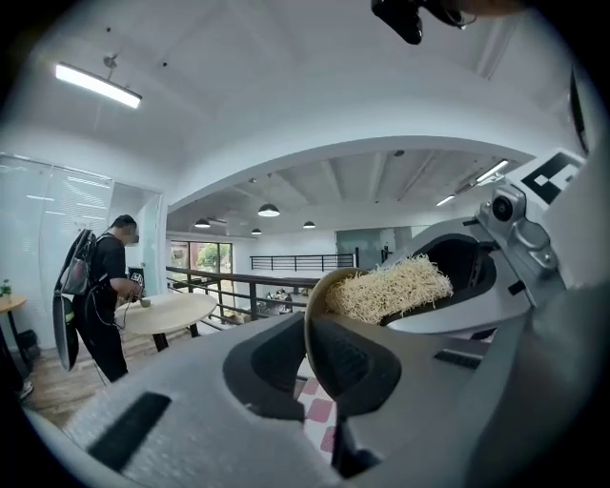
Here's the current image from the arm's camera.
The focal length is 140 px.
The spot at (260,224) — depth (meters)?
7.825 m
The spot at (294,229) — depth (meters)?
7.504 m
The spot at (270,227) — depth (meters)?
7.814 m
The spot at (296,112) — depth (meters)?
1.234 m
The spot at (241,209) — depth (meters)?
6.309 m
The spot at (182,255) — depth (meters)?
5.064 m
